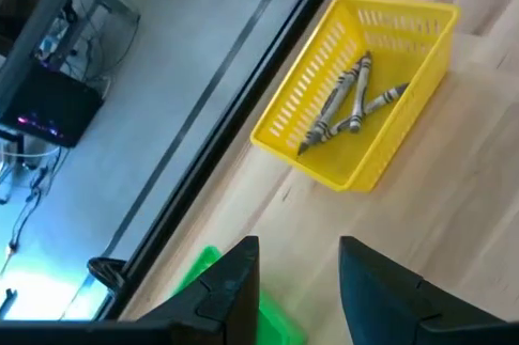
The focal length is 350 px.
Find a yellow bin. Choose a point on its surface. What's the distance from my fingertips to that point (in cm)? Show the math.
Where the fingertips would meet: at (302, 254), depth: about 11.0 cm
Yellow bin: at (400, 30), depth: about 28.3 cm
Ahead = object depth - fingertip depth = 28.3 - 11.0 = 17.3 cm
Right of the fingertips: about 9.7 cm
Down from the fingertips: about -15.4 cm
Straight-line distance = sqrt(ahead^2 + right^2 + down^2) = sqrt(17.3^2 + 9.7^2 + (-15.4)^2) = 25.1 cm
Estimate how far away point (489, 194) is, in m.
0.242
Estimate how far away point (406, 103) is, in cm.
24.8
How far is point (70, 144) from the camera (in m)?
2.630
